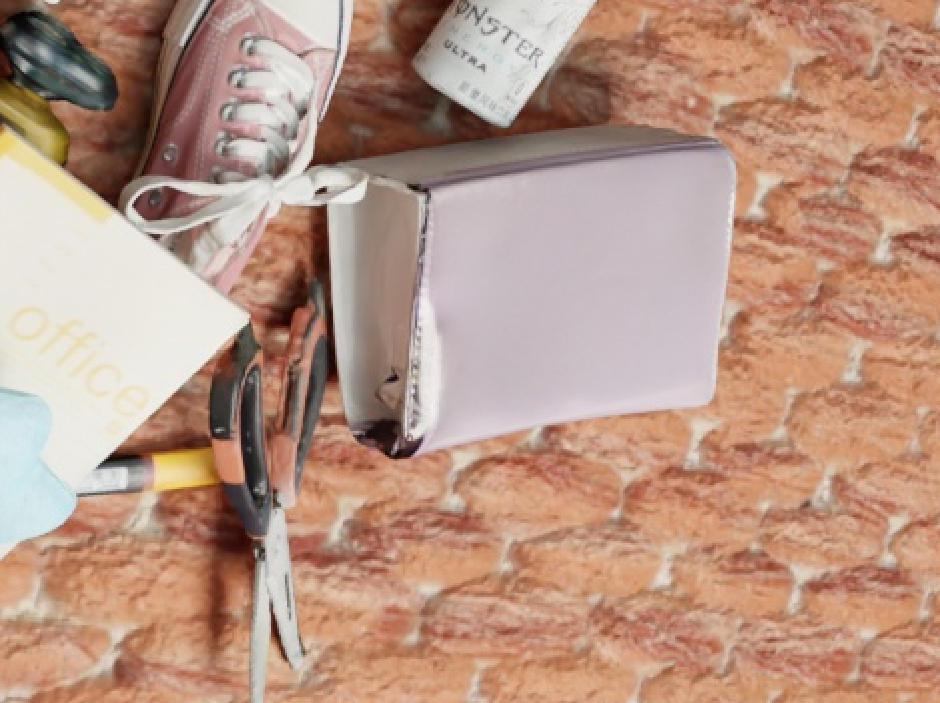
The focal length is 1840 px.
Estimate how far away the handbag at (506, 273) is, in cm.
91.5
